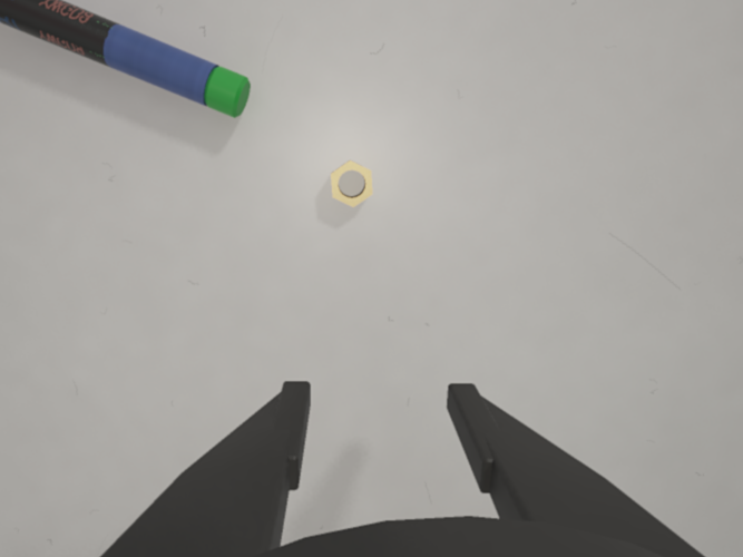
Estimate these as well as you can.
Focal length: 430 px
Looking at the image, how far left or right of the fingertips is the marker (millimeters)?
left 79
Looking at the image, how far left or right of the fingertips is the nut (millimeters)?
left 8
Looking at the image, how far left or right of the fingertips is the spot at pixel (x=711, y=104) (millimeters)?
right 107
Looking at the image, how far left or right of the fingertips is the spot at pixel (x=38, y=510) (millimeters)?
left 134
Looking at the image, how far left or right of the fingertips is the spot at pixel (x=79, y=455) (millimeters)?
left 113
